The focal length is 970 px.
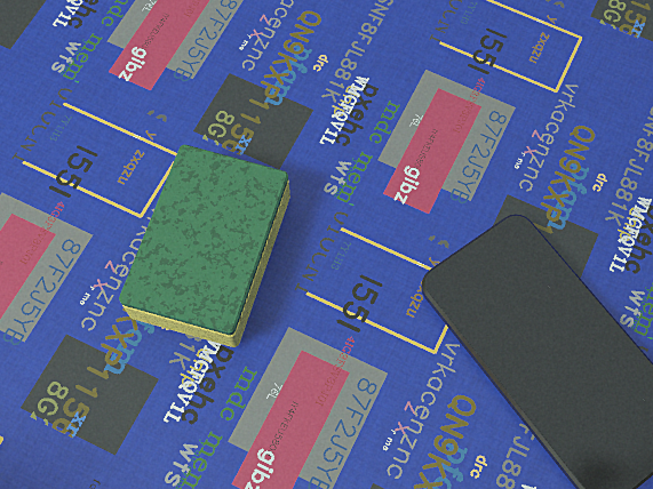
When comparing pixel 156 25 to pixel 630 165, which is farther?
pixel 156 25

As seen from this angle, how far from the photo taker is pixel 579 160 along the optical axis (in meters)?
0.548

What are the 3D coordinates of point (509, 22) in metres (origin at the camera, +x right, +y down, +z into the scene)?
(0.111, -0.135, 0.584)

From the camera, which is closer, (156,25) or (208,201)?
(208,201)

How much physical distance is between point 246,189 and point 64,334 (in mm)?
121

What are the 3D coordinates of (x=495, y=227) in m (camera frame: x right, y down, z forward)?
(0.092, -0.009, 0.524)

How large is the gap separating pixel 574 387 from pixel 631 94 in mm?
186

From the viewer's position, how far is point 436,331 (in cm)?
51.1

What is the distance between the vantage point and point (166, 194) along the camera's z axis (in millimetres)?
511

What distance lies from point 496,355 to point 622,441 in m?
0.076

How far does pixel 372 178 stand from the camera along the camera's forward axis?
545 mm

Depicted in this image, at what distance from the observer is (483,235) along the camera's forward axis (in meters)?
0.523

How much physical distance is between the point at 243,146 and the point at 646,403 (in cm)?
26.0

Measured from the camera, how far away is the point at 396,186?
543mm

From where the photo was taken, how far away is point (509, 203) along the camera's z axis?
0.539 meters

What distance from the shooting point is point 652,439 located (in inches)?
18.90

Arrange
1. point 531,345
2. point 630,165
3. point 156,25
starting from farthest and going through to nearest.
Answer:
point 156,25
point 630,165
point 531,345
